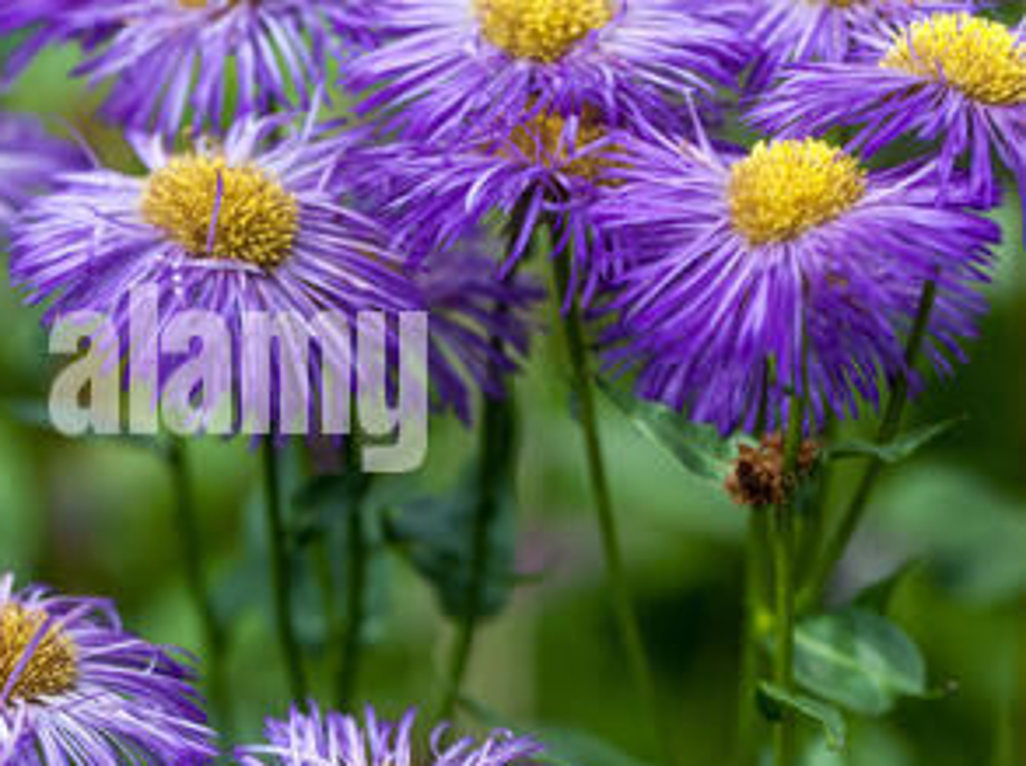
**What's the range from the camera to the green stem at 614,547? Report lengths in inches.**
Somewhere near 13.7 inches.

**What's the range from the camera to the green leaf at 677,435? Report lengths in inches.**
Somewhere near 13.0 inches.

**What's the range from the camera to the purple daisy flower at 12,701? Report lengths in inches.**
Somewhere near 12.3 inches.

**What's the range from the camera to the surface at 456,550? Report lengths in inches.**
Somewhere near 14.9 inches.

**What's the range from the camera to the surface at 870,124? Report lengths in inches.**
Somewhere near 12.6 inches.

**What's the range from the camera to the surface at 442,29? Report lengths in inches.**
Somewhere near 13.6 inches.

